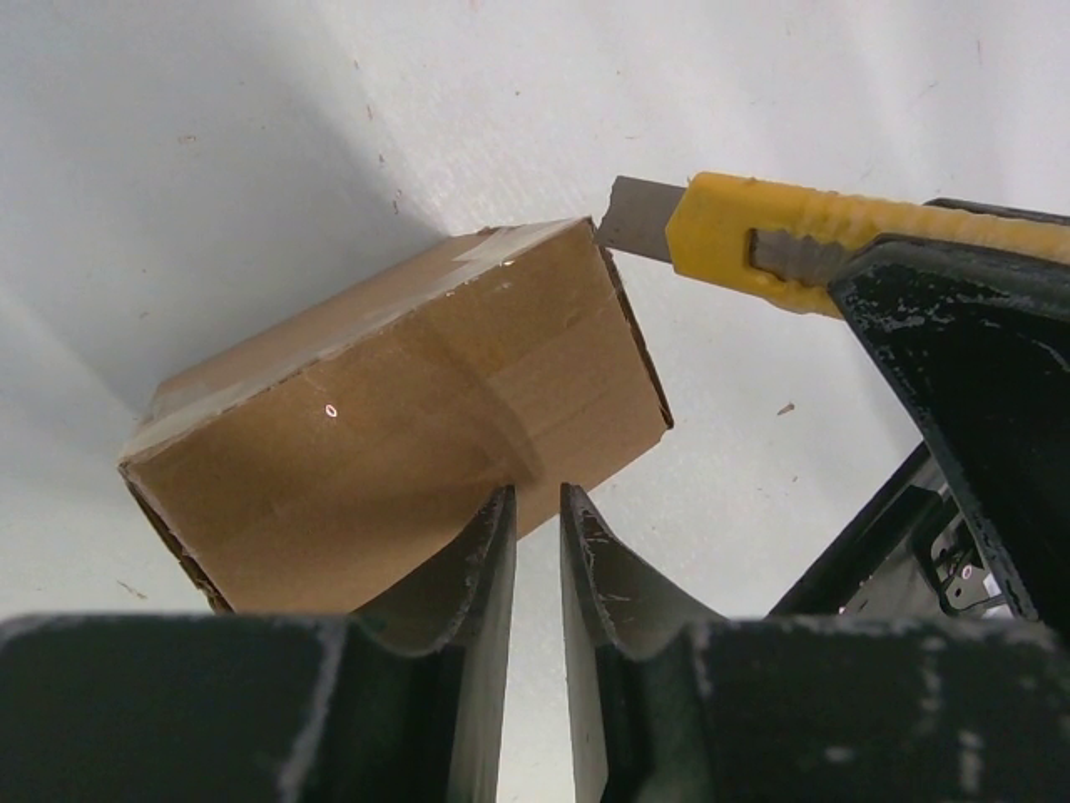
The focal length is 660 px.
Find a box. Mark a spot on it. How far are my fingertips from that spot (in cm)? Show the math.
Where the fingertips would meet: at (532, 484), depth ~ 14.9 cm
Box: at (303, 467), depth ~ 13.2 cm
Ahead = object depth - fingertip depth = 13.2 - 14.9 = -1.7 cm
Right of the fingertips ~ -4.6 cm
Down from the fingertips ~ -0.5 cm
Total distance = sqrt(ahead**2 + right**2 + down**2) = sqrt((-1.7)**2 + (-4.6)**2 + (-0.5)**2) = 4.9 cm
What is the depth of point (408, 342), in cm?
13.7
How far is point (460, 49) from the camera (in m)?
0.226
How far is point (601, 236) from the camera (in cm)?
14.5
